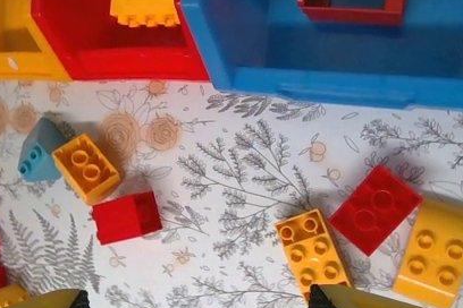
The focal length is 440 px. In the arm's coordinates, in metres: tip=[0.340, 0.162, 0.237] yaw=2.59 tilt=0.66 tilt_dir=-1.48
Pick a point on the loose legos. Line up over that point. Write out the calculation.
Loose legos: pixel (129, 216)
Spot straight below the gripper: (333, 215)
Gap right in the image ≈ -0.144 m
Gap up in the image ≈ -0.003 m
Image right, in the arm's axes = (cos(yaw), sin(yaw)) = (cos(2.59), sin(2.59)) = (-0.852, 0.524)
Image up, in the arm's axes = (-sin(yaw), cos(yaw)) = (-0.524, -0.852)
Move = gap right × image right + gap up × image up = -0.144 × (-0.852, 0.524) + (-0.003) × (-0.524, -0.852) = (0.124, -0.073) m
Target = tip + move = (0.340, 0.162) + (0.124, -0.073) = (0.464, 0.089) m
Length of the move = √(0.124² + (-0.073)²) = 0.144 m
Lined up already (within 0.02 m)? 0.144 ≥ 0.02, so no
